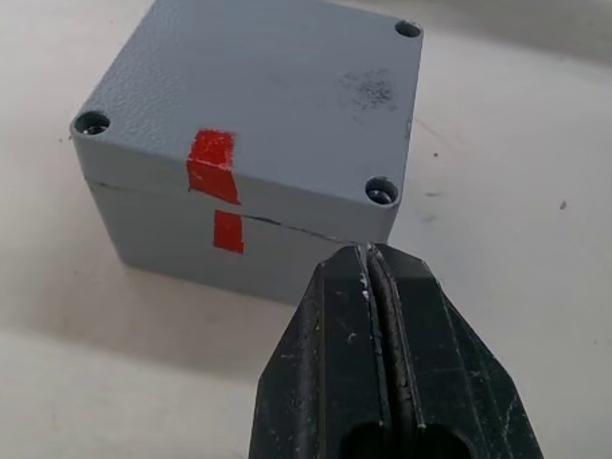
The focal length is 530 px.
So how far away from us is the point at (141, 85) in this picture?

12 centimetres, roughly.

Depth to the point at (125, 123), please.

It's about 12 centimetres away.

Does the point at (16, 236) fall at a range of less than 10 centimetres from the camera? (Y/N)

N

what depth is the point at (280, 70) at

Approximately 13 centimetres.

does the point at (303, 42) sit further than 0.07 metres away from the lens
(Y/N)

Y

